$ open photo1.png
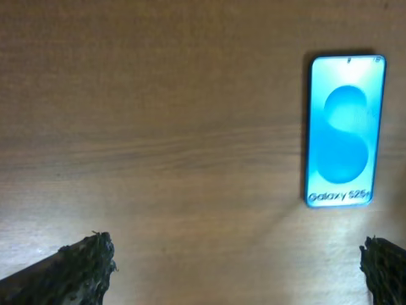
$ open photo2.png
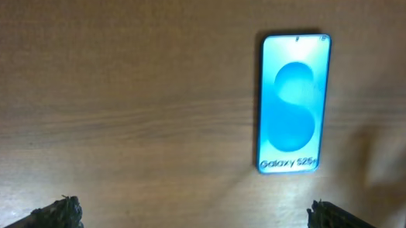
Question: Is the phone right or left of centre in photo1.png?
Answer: right

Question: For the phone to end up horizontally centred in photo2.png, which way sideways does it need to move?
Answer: left

